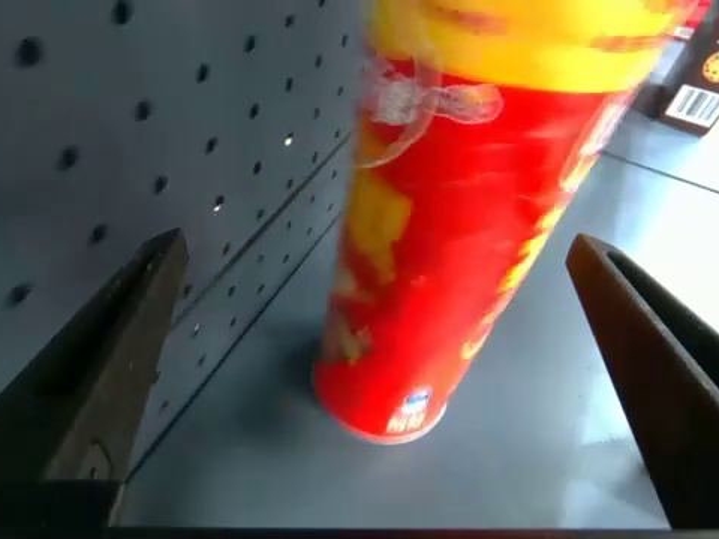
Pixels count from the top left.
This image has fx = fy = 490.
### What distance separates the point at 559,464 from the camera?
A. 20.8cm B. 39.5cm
A. 20.8cm

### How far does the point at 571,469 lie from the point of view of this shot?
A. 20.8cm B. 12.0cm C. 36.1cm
A. 20.8cm

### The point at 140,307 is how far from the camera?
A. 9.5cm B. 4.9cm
A. 9.5cm

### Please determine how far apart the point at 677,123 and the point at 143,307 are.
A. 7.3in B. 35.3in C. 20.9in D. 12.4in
C. 20.9in

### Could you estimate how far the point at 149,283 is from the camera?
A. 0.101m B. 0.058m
A. 0.101m

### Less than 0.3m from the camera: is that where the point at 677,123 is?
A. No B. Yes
A. No

